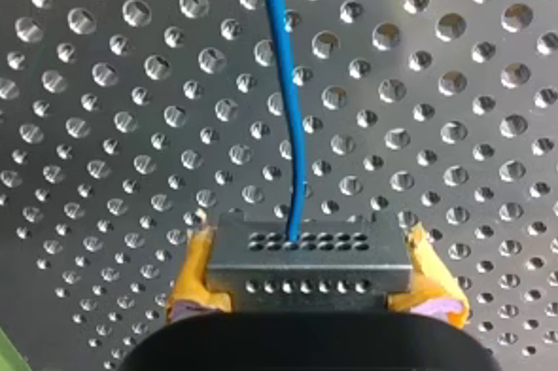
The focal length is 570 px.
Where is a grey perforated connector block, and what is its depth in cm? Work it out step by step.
Pixel: (337, 271)
Opposite edges: (209, 263), (409, 263)
Size in pixels = 409 − 209 = 200 px
Actual size ≈ 4.0 cm
Depth = focal length × actual size ÷ size in pixels = 570 × 4.0 ÷ 200 = 11.4 cm
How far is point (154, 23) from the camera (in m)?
0.191
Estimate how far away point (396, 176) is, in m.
0.223
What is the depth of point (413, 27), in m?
0.184
